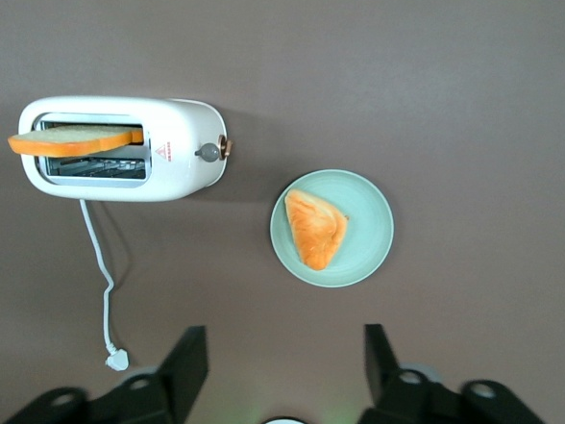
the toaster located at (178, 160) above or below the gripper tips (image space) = above
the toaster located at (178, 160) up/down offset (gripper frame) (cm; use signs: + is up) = 6.6
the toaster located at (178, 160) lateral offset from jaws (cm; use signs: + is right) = -15.5
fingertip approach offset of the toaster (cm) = 30.6
